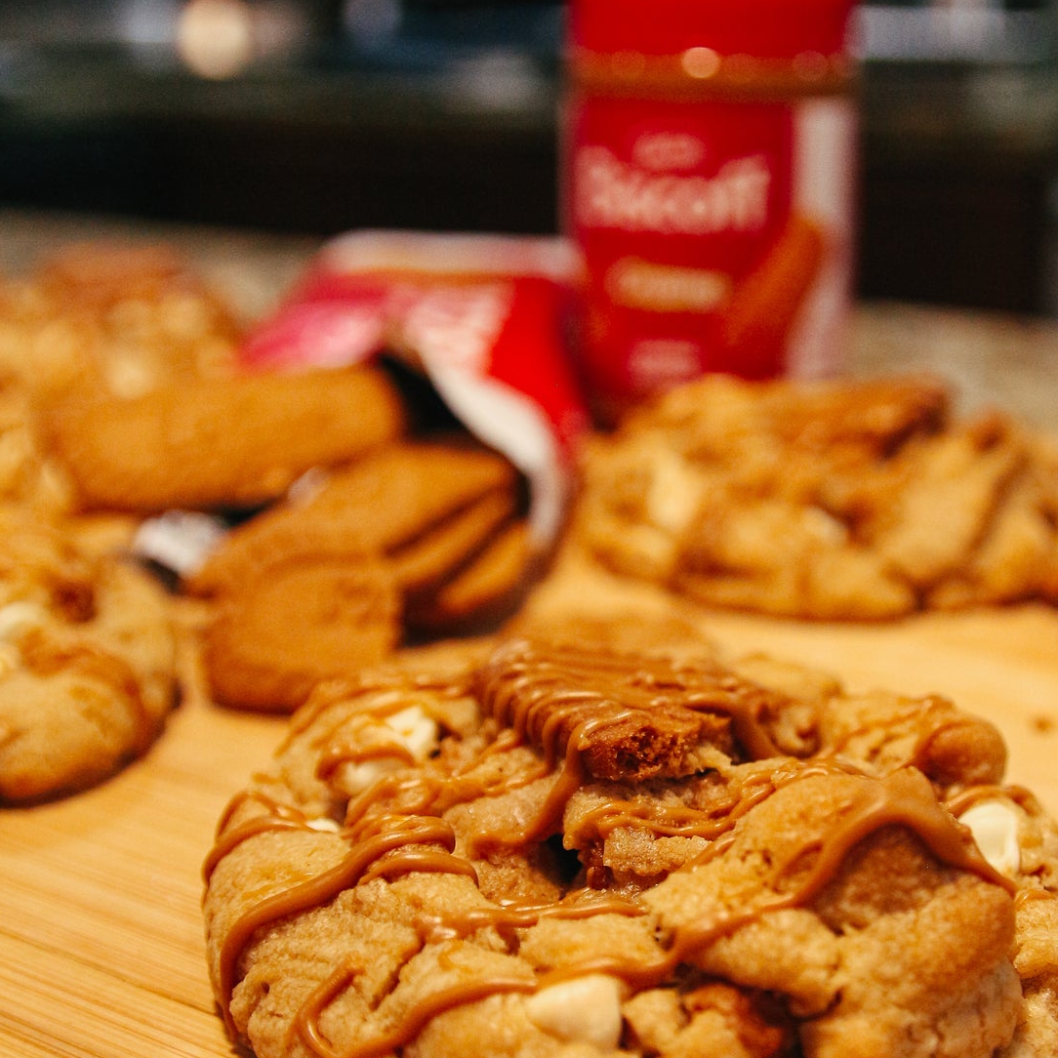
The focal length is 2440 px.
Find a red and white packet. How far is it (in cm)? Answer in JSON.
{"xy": [453, 338], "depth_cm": 57.8}
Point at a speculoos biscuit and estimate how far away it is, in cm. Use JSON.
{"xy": [221, 438], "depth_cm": 51.9}
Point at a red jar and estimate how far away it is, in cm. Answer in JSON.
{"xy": [711, 170], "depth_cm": 56.4}
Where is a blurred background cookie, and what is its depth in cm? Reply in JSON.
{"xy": [831, 500], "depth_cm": 52.3}
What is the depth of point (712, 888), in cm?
37.2
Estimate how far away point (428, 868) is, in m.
0.39
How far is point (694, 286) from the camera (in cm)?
57.5
